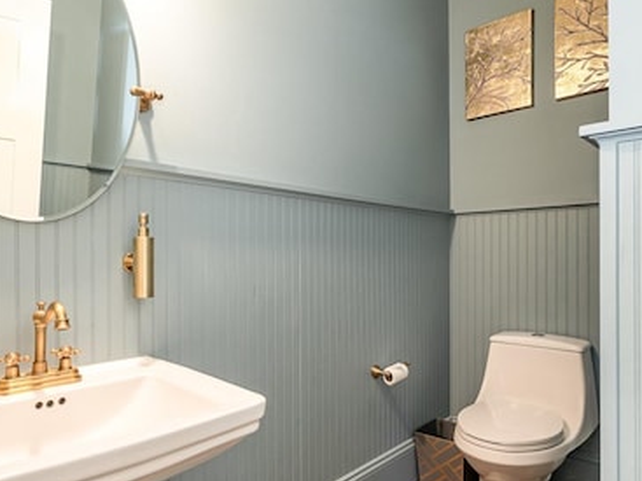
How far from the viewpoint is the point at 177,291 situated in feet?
4.06

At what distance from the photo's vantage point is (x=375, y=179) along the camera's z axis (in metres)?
1.99

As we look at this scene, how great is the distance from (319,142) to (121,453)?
4.30 ft

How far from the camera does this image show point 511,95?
7.56 ft

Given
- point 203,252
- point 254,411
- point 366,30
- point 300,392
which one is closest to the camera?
point 254,411

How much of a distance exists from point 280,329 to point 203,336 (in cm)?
31

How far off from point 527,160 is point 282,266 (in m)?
1.36

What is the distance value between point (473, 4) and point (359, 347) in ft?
5.87

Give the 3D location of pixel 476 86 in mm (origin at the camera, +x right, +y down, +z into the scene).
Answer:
(738, -746, 2411)

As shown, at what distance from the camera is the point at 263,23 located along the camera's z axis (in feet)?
5.00

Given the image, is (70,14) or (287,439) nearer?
(70,14)

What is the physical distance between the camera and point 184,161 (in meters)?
1.28

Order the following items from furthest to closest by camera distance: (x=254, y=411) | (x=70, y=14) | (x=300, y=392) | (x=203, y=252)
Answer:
(x=300, y=392) → (x=203, y=252) → (x=70, y=14) → (x=254, y=411)

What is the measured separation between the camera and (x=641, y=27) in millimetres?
1114

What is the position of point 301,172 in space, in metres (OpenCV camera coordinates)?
(-0.08, -0.24, 1.65)

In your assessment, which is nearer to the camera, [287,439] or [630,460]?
[630,460]

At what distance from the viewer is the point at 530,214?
225 centimetres

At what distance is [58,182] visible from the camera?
1019 mm

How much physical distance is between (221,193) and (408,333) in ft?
3.87

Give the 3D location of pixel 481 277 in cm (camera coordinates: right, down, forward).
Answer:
(76, 19, 237)

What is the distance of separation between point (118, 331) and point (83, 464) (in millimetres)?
553

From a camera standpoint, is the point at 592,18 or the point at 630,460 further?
the point at 592,18

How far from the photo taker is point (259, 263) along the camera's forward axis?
1.47 meters
